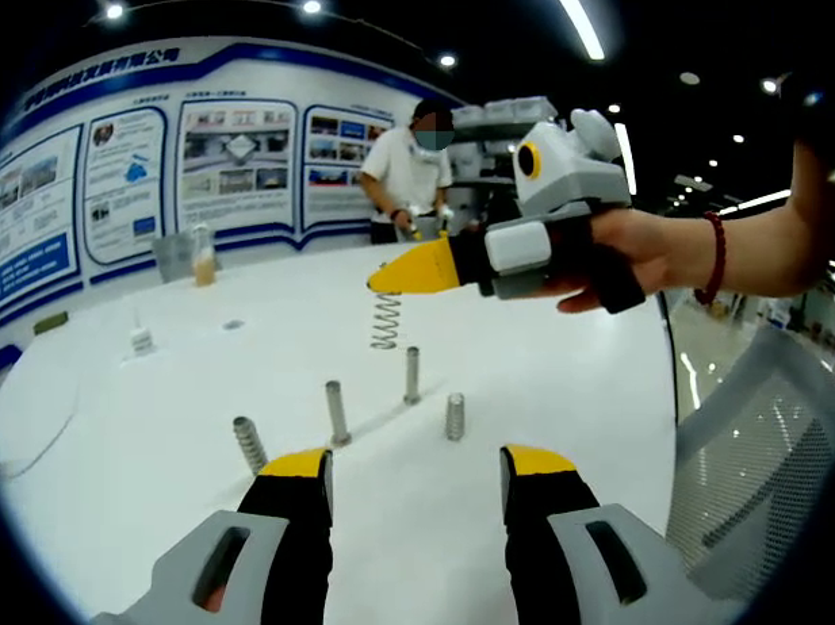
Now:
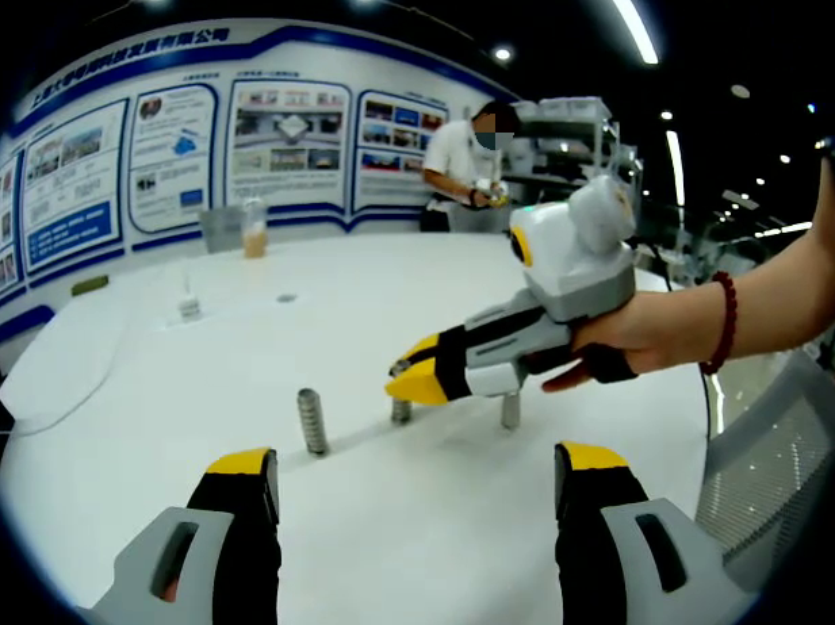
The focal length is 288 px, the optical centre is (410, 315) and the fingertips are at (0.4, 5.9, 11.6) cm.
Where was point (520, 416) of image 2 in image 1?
[463, 426]
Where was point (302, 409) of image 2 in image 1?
[239, 437]
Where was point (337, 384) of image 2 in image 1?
[284, 407]
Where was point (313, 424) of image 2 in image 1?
[253, 450]
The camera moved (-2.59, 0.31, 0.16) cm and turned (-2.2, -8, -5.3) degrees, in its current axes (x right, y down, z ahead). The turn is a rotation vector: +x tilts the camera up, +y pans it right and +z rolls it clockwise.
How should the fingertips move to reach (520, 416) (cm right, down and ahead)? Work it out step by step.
Match in image 1: (463, 426)
Lens distortion: too large to triangulate
Depth ≈ 23.9 cm
Right of the camera ≈ 10.1 cm
Down from the camera ≈ 9.3 cm
Offset = (right, down, depth) - fingertips = (10.1, 9.3, 23.9) - (0.4, 5.9, 11.6) = (9.7, 3.4, 12.3) cm
Would the fingertips close on that exact spot? no
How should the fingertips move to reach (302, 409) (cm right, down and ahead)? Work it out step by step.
Match in image 1: (239, 437)
Lens distortion: too large to triangulate
Depth ≈ 16.9 cm
Right of the camera ≈ -7.0 cm
Down from the camera ≈ 6.1 cm
Offset = (right, down, depth) - fingertips = (-7.0, 6.1, 16.9) - (0.4, 5.9, 11.6) = (-7.4, 0.2, 5.3) cm
Would the fingertips close on that exact spot? no
